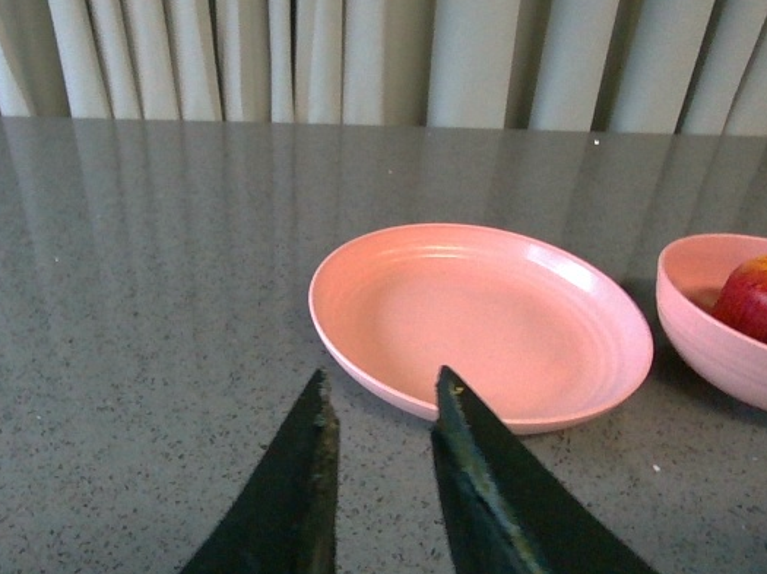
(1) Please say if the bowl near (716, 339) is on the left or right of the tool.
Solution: right
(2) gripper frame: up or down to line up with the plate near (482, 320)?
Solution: down
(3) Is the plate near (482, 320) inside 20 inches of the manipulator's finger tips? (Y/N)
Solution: Y
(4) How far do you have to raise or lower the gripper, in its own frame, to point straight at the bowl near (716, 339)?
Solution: down: 108 millimeters
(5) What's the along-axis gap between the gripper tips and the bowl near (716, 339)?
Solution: 145 millimeters
